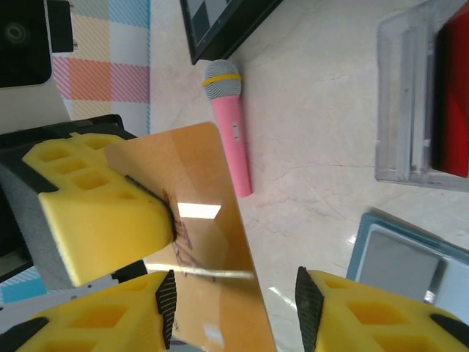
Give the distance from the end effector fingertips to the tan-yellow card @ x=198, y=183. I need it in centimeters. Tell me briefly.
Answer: Around 3.6cm to the tan-yellow card @ x=198, y=183.
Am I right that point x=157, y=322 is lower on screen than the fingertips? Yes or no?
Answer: Yes.
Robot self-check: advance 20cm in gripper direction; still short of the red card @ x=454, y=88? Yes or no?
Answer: No.
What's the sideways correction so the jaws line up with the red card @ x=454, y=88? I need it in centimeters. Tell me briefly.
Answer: Maybe 11.7cm to the right.
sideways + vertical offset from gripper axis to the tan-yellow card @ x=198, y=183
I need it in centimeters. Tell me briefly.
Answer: It's 1.1cm to the left and 3.4cm up.
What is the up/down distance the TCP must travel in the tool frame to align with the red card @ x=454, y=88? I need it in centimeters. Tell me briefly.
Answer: 4.8cm up in the wrist view.
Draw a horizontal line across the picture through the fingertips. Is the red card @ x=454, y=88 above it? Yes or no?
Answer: Yes.
